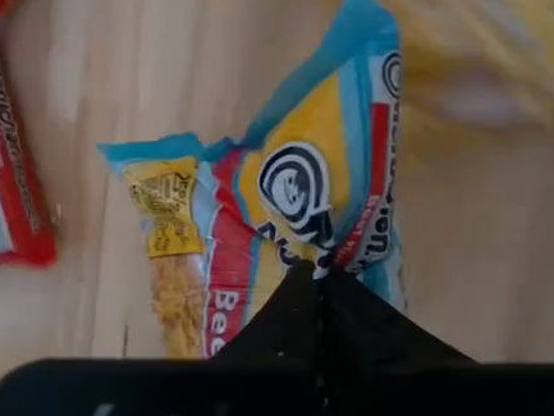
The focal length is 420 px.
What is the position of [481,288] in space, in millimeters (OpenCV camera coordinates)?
(83, 33, 165)

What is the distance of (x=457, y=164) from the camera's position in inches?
6.43

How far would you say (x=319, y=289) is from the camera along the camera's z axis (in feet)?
0.286

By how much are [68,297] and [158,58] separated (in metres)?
0.140

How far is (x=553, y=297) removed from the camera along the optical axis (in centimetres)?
15.8

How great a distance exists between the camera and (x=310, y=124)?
4.01 inches

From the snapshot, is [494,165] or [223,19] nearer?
[494,165]

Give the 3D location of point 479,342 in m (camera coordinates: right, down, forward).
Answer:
(0.083, 0.055, 0.168)

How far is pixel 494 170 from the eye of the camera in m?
0.159

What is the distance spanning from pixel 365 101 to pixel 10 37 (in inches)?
8.66

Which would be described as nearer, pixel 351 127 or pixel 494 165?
pixel 351 127

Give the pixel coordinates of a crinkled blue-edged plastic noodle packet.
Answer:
(311, 196)

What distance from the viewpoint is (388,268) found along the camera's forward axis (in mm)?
105

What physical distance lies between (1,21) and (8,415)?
0.850 ft

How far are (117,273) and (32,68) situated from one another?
0.390ft

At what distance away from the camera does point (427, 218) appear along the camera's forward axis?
0.169m

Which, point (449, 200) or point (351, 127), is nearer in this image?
point (351, 127)

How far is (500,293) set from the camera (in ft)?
0.536
